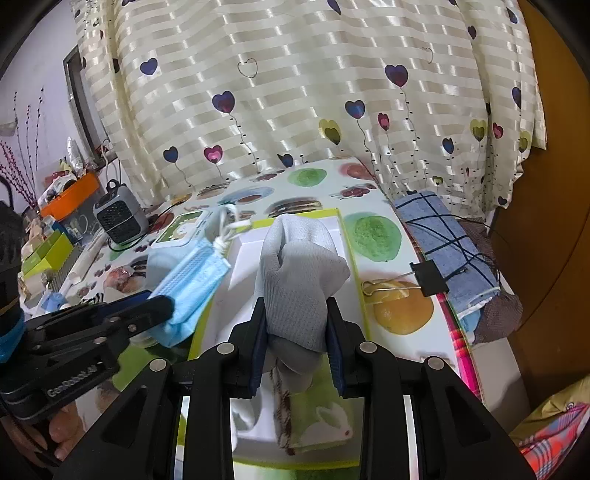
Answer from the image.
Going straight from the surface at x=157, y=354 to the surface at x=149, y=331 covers 4.9 cm.
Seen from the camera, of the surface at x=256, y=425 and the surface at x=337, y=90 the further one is the surface at x=337, y=90.
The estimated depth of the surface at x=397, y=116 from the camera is 48.4 cm.
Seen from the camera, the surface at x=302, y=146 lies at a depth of 55.3 cm.
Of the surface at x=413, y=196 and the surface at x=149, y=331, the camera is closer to the surface at x=149, y=331.
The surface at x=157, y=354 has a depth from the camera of 16.2 cm.
